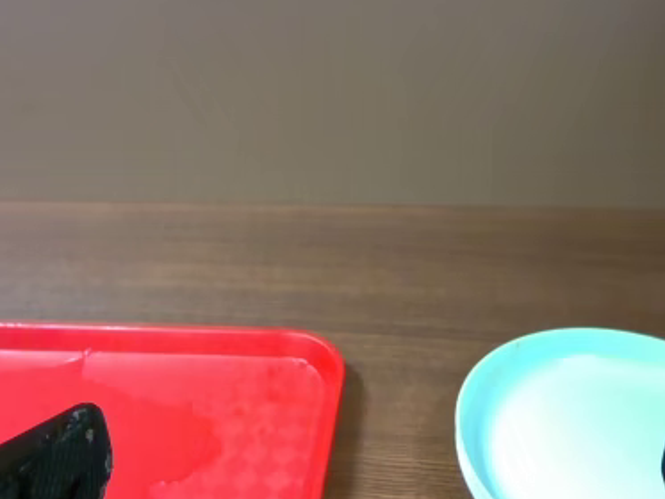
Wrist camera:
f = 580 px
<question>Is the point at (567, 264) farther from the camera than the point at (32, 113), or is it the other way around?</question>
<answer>point at (32, 113)</answer>
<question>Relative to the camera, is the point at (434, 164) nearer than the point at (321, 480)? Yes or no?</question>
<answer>no</answer>
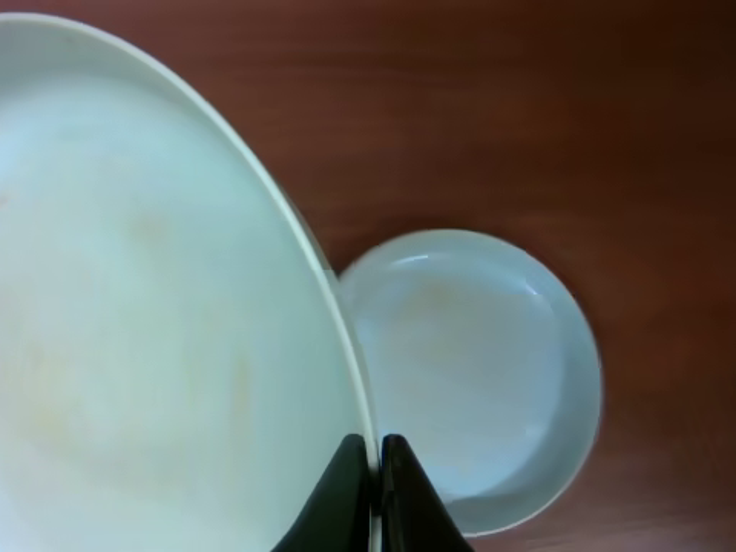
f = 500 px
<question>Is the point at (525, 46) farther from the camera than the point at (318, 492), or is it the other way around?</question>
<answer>point at (525, 46)</answer>
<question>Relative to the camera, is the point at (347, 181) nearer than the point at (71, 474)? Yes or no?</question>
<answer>no</answer>
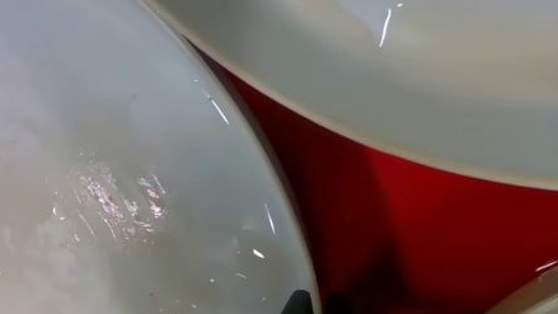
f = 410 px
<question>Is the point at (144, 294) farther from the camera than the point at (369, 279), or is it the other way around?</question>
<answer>point at (144, 294)</answer>
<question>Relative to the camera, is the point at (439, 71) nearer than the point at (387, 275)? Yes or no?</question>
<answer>yes</answer>
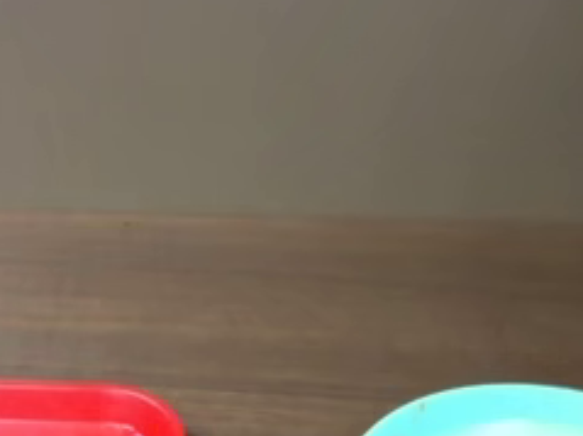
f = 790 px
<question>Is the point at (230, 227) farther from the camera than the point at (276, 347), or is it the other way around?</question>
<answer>point at (230, 227)</answer>
